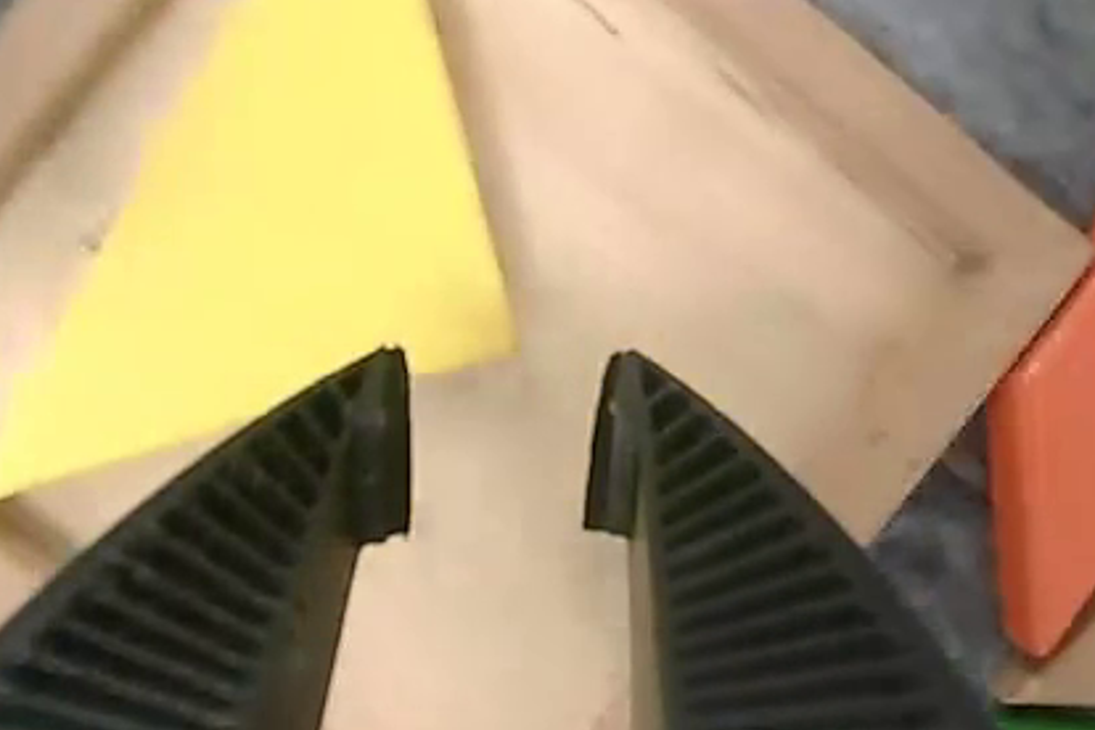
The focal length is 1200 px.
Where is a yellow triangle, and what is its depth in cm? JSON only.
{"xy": [297, 207], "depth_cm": 14.9}
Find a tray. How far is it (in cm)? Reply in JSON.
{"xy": [59, 33], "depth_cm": 14.6}
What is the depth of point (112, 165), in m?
0.15
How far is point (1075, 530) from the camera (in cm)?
15.2
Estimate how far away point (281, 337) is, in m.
0.15
